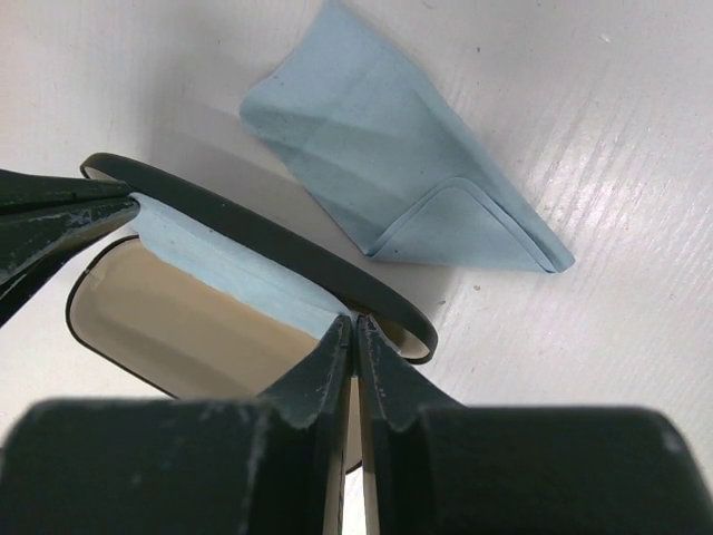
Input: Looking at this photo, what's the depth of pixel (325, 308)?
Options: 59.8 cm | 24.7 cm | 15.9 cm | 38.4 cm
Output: 15.9 cm
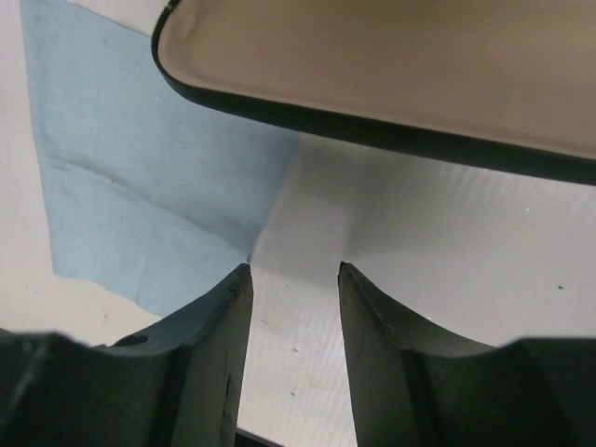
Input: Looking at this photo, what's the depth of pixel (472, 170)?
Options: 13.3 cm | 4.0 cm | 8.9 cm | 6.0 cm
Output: 13.3 cm
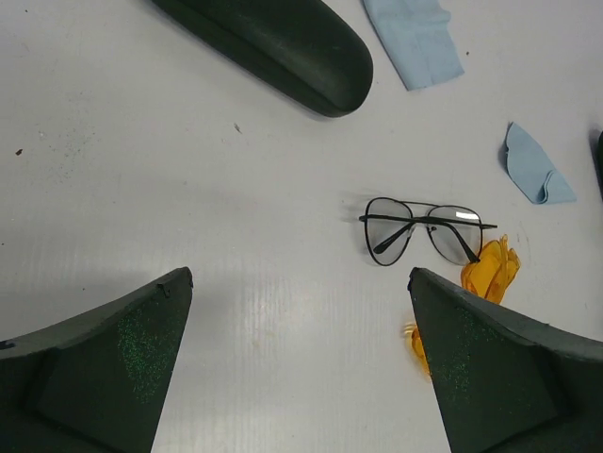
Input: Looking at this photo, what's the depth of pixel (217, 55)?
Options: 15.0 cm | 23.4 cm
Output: 23.4 cm
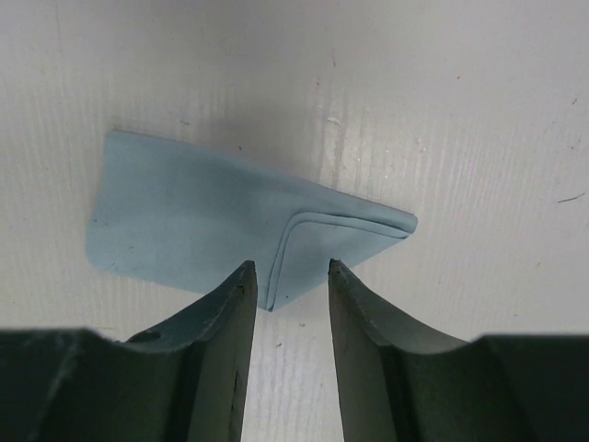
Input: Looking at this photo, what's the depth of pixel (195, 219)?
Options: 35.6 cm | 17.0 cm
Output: 17.0 cm
